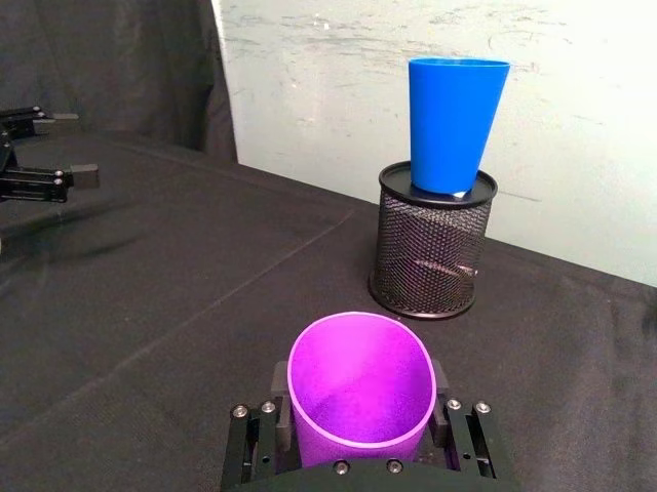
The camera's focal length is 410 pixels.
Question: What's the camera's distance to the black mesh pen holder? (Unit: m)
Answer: The camera is 0.282 m from the black mesh pen holder.

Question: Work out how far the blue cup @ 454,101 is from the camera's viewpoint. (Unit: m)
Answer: Approximately 0.243 m.

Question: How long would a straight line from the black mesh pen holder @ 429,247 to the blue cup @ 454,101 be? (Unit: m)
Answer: Around 0.096 m, point to point.

